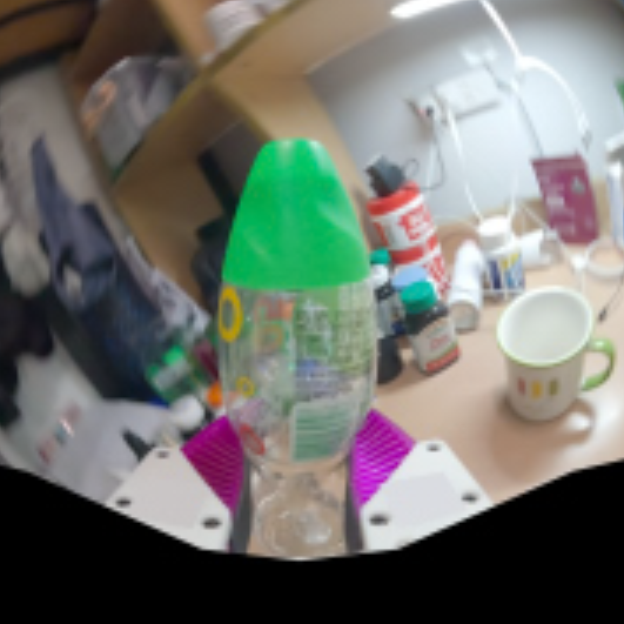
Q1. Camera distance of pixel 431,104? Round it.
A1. Approximately 0.43m.

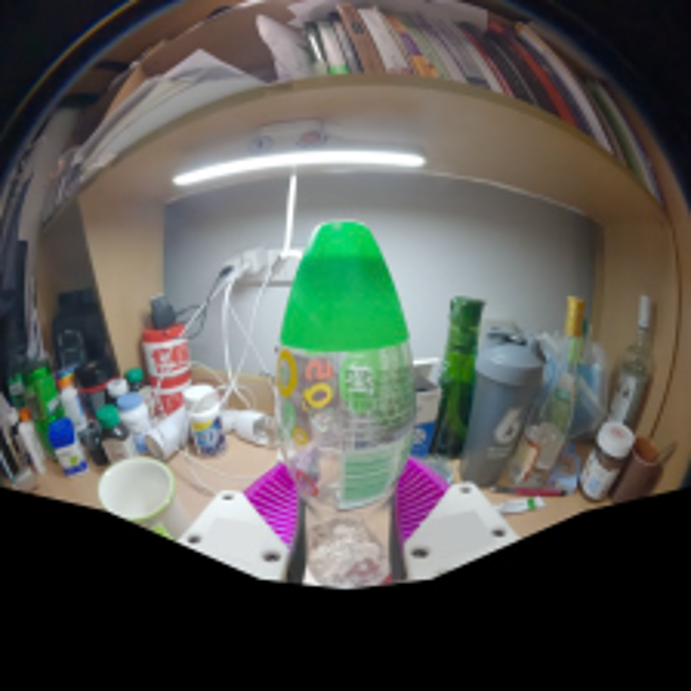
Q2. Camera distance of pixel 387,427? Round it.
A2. Approximately 0.09m.

